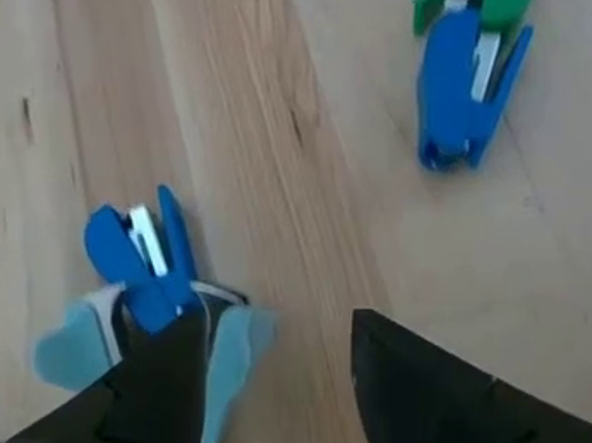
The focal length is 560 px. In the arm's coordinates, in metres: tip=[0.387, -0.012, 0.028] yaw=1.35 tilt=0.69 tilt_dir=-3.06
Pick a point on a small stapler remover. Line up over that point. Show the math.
Small stapler remover: at (143, 308)
Going straight down, the gripper lands at: (307, 351)
Error right in the picture ≈ -0.038 m
Error up in the picture ≈ 0.010 m
Picture right, in the arm's axes = (cos(yaw), sin(yaw)) = (cos(1.35), sin(1.35)) = (0.219, 0.976)
Picture up, in the arm's axes = (-sin(yaw), cos(yaw)) = (-0.976, 0.219)
Move = error right × picture right + error up × picture up = -0.038 × (0.219, 0.976) + 0.010 × (-0.976, 0.219) = (-0.018, -0.035) m
Target = tip + move = (0.387, -0.012) + (-0.018, -0.035) = (0.369, -0.047) m
Length of the move = √((-0.018)² + (-0.035)²) = 0.039 m
Already lined up (within 0.02 m)? 0.039 ≥ 0.02, so no
